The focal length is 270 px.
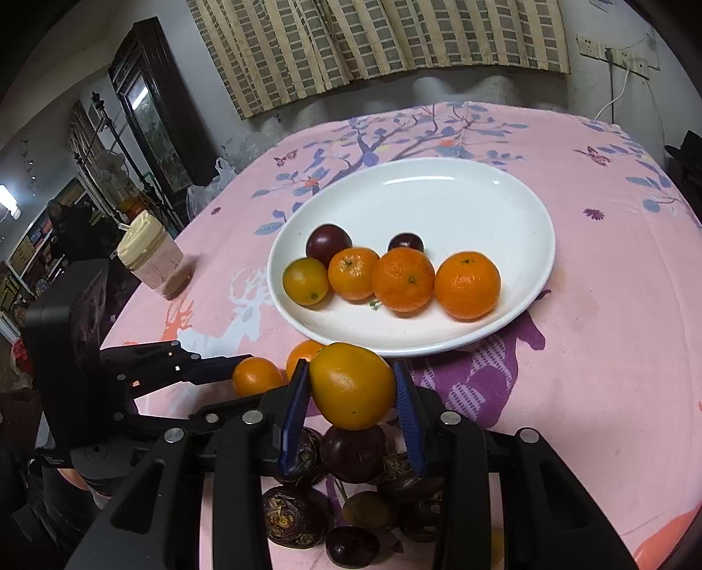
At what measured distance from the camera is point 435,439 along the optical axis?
7.1cm

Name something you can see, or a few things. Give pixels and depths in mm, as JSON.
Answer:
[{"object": "cream lid", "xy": [142, 237], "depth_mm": 270}, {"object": "white oval plate", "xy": [460, 202], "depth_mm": 251}, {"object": "yellow-orange citrus", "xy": [351, 386], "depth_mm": 104}]

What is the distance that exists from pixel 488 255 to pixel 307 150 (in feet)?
1.550

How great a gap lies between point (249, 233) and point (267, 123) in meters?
1.135

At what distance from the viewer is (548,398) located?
12.6cm

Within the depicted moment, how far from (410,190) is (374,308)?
0.164 m

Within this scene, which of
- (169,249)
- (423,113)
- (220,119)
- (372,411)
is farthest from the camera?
(220,119)

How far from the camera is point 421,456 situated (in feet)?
0.217

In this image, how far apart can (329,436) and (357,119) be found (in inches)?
27.29

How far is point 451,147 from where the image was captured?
345 millimetres

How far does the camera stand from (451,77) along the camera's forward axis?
2.243 feet

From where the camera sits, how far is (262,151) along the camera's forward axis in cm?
105.8

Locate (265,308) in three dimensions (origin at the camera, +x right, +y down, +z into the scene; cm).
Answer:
(-8.5, 0.9, 25.5)

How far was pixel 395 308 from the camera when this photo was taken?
18.1 cm

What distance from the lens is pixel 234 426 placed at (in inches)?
2.77

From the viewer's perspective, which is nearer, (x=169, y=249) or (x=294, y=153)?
(x=169, y=249)

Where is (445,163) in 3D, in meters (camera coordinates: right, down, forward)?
(0.107, -0.156, 0.270)

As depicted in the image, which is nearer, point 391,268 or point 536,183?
point 391,268
